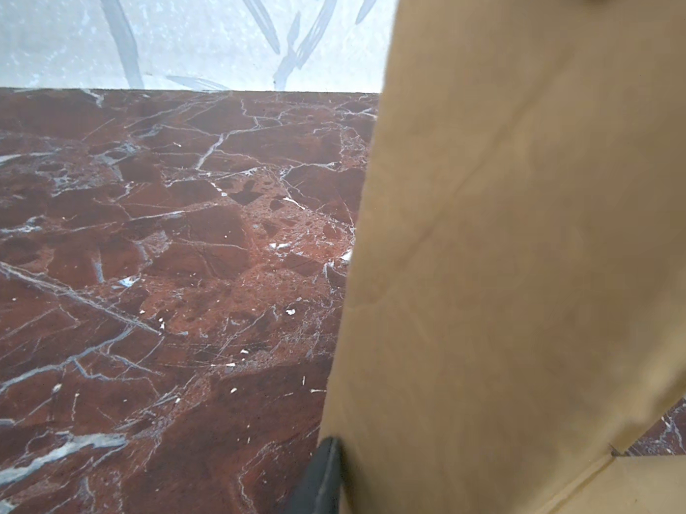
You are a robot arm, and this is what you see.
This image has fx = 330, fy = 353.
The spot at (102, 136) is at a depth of 41.9 cm.
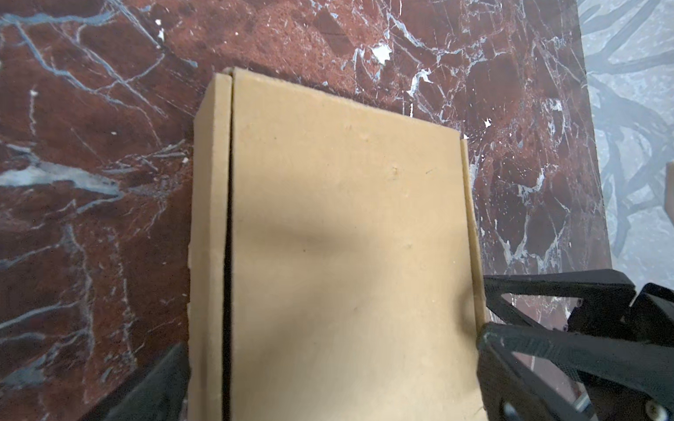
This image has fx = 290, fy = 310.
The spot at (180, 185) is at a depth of 13.6 cm.
